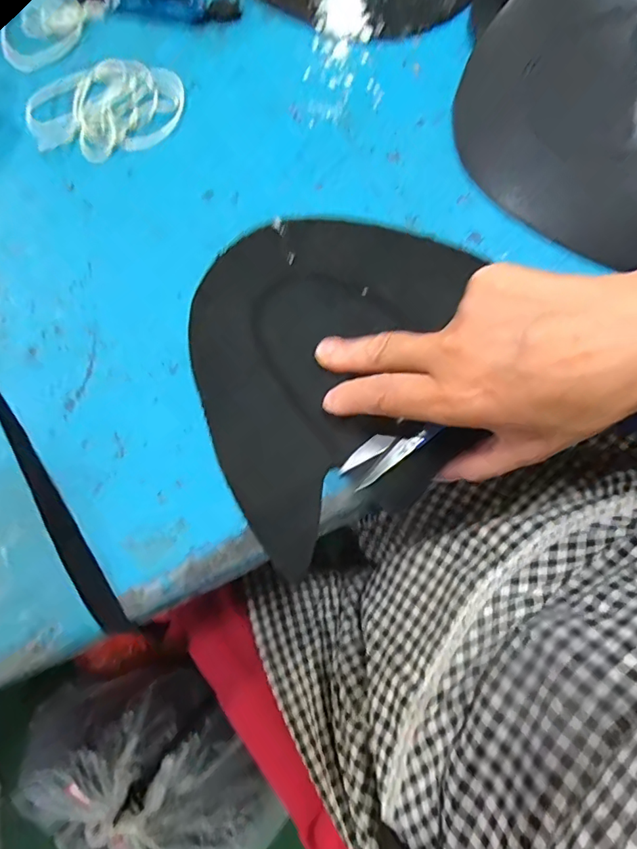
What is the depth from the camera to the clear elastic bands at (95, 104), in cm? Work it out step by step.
Edges: (29, 132), (184, 86)
Real span parallel to the image plane ≈ 10.0 cm
Span in the image = √((184 - 29)² + (132 - 86)²) = 162 px
Focal length ≈ 510 px
Distance from the camera = focal length · real span / span in the image = 510 · 10.0 / 162 = 31.5 cm
